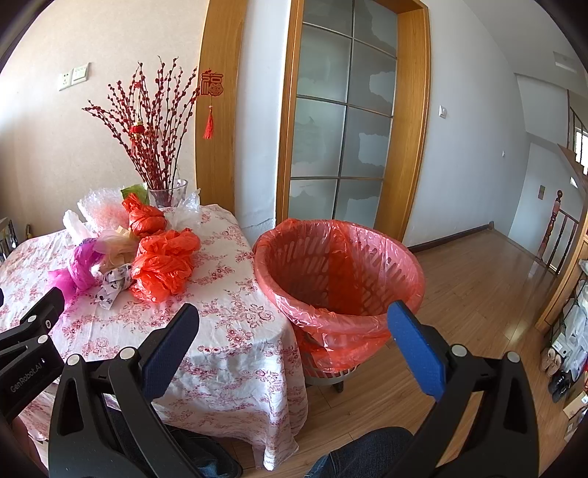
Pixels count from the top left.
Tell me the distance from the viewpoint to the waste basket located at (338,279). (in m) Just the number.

0.51

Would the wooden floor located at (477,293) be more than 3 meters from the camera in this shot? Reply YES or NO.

NO

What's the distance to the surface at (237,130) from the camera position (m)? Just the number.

0.84

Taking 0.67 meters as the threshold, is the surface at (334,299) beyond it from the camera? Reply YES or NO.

NO

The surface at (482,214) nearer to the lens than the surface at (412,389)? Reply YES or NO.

NO

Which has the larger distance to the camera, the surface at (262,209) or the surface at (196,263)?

surface at (262,209)

